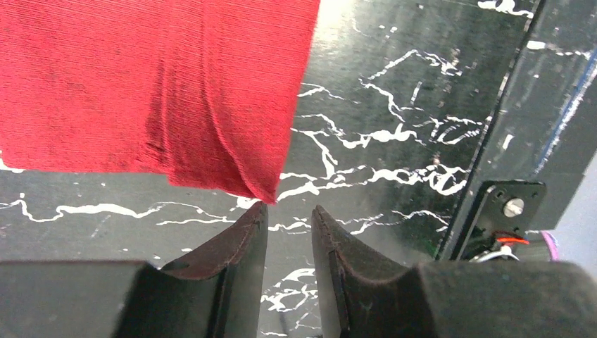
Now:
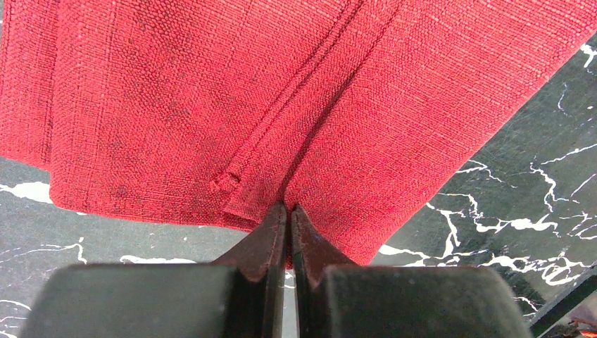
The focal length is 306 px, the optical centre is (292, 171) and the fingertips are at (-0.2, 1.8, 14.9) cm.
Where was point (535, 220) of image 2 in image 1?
[393, 131]
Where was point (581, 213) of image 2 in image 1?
[431, 119]
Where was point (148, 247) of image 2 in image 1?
[76, 196]
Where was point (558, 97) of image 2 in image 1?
[351, 21]
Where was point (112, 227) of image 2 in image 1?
[44, 181]
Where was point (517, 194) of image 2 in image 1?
[363, 109]
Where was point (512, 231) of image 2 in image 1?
[379, 144]
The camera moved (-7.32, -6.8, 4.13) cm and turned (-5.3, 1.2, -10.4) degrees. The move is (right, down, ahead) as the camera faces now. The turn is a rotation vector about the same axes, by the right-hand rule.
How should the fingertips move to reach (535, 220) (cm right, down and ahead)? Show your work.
Same point in image 1: (393, 131)
Lens distortion: small
With the camera's turn undone = (393, 131) rotated by (5.3, -1.2, 10.4) degrees = (395, 121)
Disparity in x = 395 - 535 = -140 px
Pixels from centre = 395 - 292 = 103 px
Depth = (focal length * move right - pixels from centre * move ahead) / disparity = (306 * (-7.32) - 103 * 4.13) / (-140) = (-2239.92 - 425.39) / (-140) = -2665.31 / (-140) = 19.0 cm
Right of the camera: about 15.3 cm
Down from the camera: about 3.1 cm
Offset = (right, down, depth) - fingertips = (15.3, 3.1, 19.0) - (-0.2, 1.8, 14.9) = (15.5, 1.3, 4.1) cm
Between the fingers? no
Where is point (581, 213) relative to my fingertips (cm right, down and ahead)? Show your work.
Same point in image 1: (431, 119)
Lens distortion: small
With the camera's turn undone = (431, 119) rotated by (5.3, -1.2, 10.4) degrees = (435, 116)
Disparity in x = 435 - 581 = -146 px
Pixels from centre = 435 - 292 = 143 px
Depth = (focal length * move right - pixels from centre * move ahead) / disparity = (306 * (-7.32) - 143 * 4.13) / (-146) = (-2239.92 - 590.59) / (-146) = -2830.51 / (-146) = 19.4 cm
Right of the camera: about 18.6 cm
Down from the camera: about 2.7 cm
Offset = (right, down, depth) - fingertips = (18.6, 2.7, 19.4) - (-0.2, 1.8, 14.9) = (18.8, 0.9, 4.5) cm
Between the fingers? no
